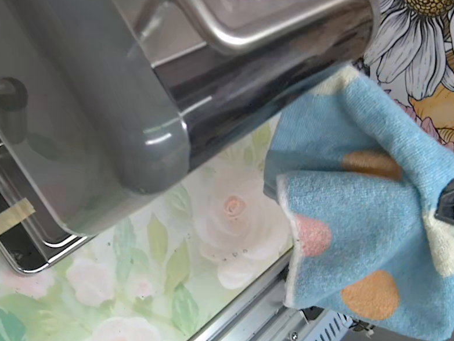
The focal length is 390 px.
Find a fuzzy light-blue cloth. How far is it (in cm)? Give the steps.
Location: (358, 174)
Endpoints: (362, 319), (368, 78)
Size in the image = √((368 - 362)² + (319 - 78)²) = 241 px
Real size ≈ 16.4 cm
Distance = focal length × real size / size in the image = 390 × 16.4 / 241 = 26.5 cm
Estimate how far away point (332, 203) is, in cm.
26.3
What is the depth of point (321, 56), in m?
0.164
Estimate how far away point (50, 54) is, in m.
0.105
